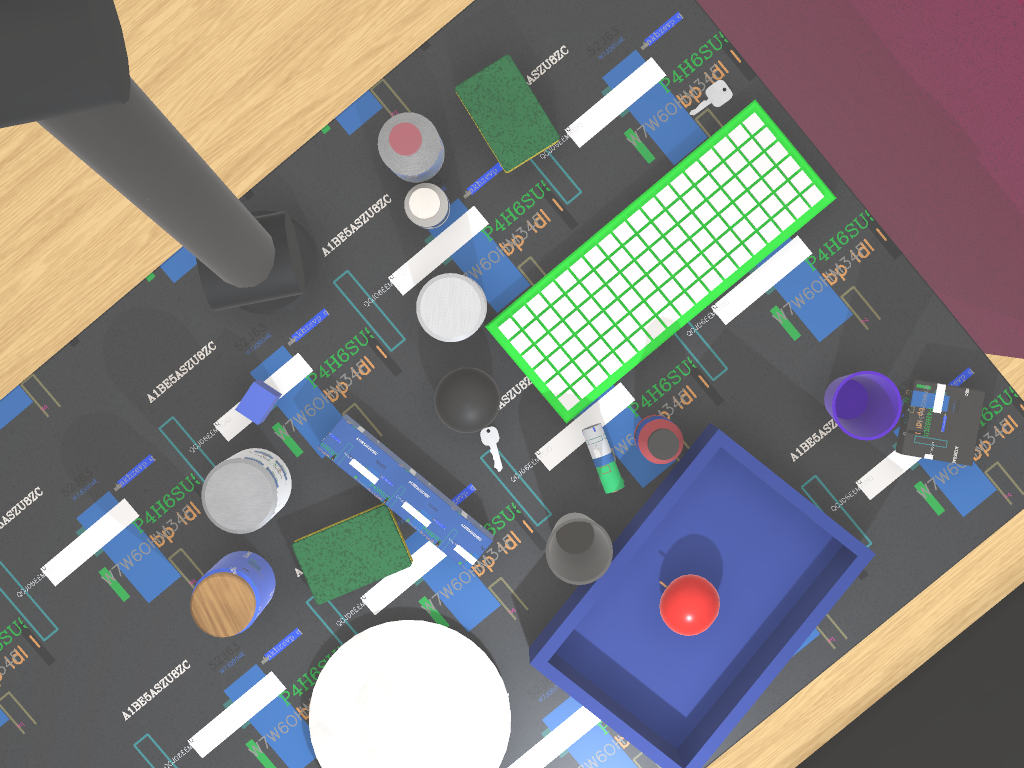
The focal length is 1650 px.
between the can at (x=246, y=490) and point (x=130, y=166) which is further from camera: Comparing how far the can at (x=246, y=490) and point (x=130, y=166) are from the camera, the farther is the can at (x=246, y=490).
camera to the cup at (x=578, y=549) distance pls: The cup at (x=578, y=549) appears at a camera distance of 5.6 ft.
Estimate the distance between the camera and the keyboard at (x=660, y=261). The z-distance from the camera to the keyboard at (x=660, y=261) is 5.5 ft.
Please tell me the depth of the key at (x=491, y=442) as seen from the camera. From the viewpoint of this photo, the key at (x=491, y=442) is 5.6 ft away.
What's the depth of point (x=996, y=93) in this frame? The range from the camera to point (x=996, y=93) is 5.2 ft.
